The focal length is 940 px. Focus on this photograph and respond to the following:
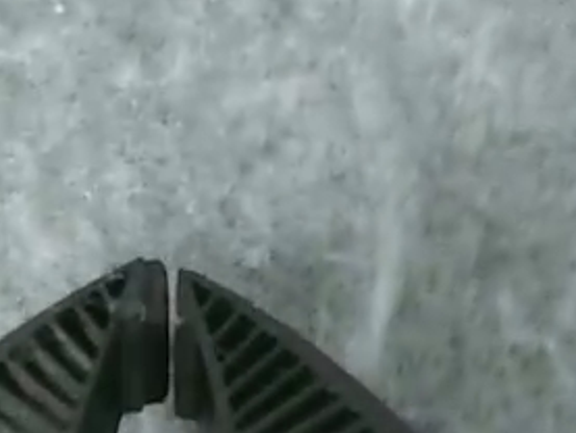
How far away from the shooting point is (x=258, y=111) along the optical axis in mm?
127

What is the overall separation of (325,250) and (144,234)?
25 millimetres

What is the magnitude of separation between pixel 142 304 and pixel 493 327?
1.83 inches

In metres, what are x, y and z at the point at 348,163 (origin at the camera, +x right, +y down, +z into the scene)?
(0.008, -0.007, 0.128)

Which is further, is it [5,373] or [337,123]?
[337,123]

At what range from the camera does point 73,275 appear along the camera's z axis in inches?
4.99

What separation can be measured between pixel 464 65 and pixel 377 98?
0.042ft

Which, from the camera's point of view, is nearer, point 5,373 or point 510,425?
point 5,373

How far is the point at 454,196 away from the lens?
12.8 centimetres

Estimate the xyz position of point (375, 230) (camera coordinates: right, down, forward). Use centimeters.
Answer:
(1.2, 0.2, 12.8)

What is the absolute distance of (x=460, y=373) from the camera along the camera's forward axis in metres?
0.13

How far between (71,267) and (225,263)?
2.1 centimetres

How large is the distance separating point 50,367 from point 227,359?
2.1 cm

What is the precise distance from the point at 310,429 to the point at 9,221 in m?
0.05

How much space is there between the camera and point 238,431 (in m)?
0.10

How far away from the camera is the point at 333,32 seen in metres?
0.13

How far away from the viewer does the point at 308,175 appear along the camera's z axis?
0.13 meters

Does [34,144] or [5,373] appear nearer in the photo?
[5,373]

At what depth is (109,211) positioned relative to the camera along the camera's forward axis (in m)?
0.13

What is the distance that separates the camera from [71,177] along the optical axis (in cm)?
12.7

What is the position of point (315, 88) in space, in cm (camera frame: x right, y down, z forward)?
(0.4, -1.7, 12.8)
